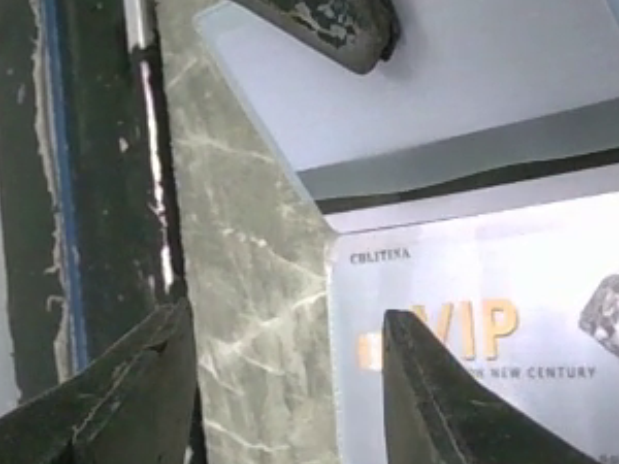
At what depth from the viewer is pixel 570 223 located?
0.549 feet

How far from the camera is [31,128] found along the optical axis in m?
0.358

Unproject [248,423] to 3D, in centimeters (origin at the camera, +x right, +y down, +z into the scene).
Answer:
(-1.8, 5.7, 26.6)

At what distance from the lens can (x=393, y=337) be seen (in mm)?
128

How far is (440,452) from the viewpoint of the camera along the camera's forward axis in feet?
0.281

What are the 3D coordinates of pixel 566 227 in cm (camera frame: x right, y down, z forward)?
(4.8, -0.1, 16.8)

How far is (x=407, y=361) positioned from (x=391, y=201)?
0.084 m

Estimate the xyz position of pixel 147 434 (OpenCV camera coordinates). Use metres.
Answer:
(-0.020, 0.025, 0.110)

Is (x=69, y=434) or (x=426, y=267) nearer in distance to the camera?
(x=69, y=434)

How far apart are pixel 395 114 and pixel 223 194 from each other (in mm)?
105

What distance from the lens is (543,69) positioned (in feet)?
0.512

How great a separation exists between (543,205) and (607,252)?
1.5 cm

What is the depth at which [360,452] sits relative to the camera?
209mm

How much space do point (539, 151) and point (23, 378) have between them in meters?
0.266

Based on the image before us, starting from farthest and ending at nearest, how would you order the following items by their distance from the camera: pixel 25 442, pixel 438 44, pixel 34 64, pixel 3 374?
pixel 3 374 → pixel 34 64 → pixel 438 44 → pixel 25 442

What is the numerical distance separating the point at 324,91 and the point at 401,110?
18 millimetres

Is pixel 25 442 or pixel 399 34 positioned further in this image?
pixel 399 34

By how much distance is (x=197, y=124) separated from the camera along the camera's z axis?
0.284 metres

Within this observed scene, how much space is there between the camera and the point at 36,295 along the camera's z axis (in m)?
0.357

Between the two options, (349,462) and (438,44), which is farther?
(349,462)

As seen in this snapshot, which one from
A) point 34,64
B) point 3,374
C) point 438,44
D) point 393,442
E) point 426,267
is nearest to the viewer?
point 393,442

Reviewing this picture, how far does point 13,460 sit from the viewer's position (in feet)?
0.274

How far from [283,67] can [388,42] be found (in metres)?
0.033
